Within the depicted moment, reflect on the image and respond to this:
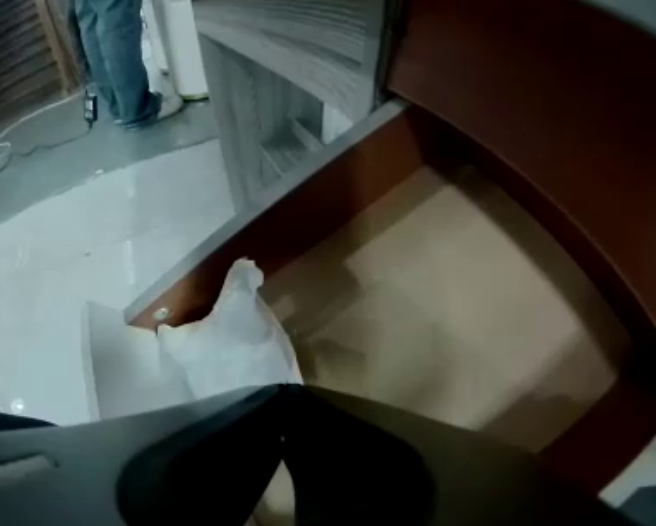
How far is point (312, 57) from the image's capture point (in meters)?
0.145

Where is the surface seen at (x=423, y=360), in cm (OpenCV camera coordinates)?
(5.0, 5.0, 12.7)

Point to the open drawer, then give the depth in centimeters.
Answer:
(463,290), 13.3 centimeters

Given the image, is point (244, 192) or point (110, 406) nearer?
point (110, 406)

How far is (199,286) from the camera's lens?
137 millimetres

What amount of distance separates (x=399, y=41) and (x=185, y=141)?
2.797 feet

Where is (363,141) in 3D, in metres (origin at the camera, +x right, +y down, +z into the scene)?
(0.019, -0.060, 0.123)

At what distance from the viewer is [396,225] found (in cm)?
15.4

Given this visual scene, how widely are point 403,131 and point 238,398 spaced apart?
0.489 feet

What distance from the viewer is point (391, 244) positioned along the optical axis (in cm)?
15.2

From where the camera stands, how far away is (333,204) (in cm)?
14.6

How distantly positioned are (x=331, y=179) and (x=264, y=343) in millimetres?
92

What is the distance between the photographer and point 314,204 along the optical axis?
138mm

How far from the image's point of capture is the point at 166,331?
5.54 inches

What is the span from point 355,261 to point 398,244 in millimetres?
27

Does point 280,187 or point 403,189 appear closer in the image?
point 280,187

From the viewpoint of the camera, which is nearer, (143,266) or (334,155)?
(334,155)

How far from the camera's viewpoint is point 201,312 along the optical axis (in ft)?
0.501
